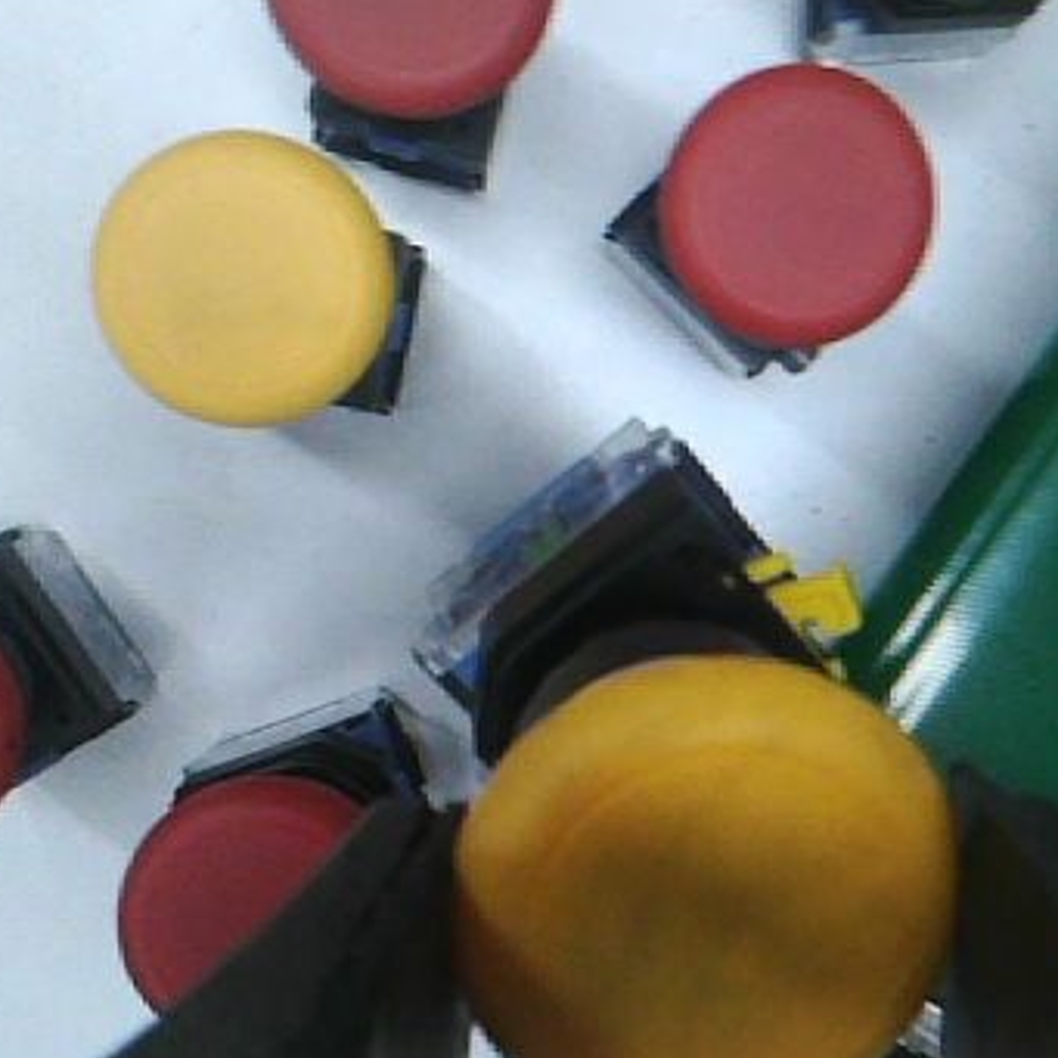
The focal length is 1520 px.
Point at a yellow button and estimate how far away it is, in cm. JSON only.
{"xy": [246, 262], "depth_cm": 19.9}
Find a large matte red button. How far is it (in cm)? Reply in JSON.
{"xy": [798, 178], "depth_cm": 20.9}
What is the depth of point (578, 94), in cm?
27.6
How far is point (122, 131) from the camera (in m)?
0.27
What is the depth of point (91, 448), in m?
0.27
